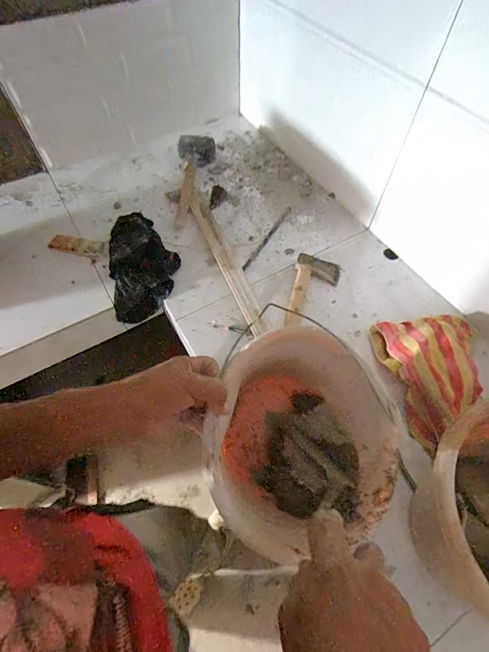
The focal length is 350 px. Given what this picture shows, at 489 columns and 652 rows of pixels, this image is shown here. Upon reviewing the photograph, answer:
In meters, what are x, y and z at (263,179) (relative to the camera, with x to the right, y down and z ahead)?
(0.051, -0.392, 0.928)

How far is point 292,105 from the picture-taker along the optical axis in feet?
3.52

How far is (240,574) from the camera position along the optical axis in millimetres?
1158

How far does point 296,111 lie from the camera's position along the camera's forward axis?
108.4 centimetres

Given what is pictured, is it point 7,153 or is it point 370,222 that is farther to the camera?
point 7,153

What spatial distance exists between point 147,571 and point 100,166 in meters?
0.98

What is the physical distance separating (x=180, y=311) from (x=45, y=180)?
534 mm

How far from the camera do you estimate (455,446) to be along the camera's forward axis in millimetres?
374

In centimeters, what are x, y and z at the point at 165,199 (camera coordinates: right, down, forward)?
(-20.0, -31.7, 87.2)

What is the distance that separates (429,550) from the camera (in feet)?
1.61

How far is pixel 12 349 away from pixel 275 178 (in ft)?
2.40

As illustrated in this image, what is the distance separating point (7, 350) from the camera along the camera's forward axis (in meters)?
0.65

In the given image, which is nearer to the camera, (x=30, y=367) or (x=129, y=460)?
(x=30, y=367)

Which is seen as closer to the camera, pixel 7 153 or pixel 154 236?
pixel 154 236

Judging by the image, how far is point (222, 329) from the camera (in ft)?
2.23

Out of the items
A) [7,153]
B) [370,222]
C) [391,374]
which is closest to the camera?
[391,374]

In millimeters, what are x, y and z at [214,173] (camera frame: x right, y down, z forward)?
(-81, -414, 940)

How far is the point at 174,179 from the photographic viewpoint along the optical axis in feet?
3.08

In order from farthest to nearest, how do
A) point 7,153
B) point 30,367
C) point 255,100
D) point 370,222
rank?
point 255,100 > point 7,153 > point 370,222 > point 30,367

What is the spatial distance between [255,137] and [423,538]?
1.02 metres

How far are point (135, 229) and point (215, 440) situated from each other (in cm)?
56.0

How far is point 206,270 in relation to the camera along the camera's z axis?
29.62 inches

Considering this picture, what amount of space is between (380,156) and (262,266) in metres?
0.74
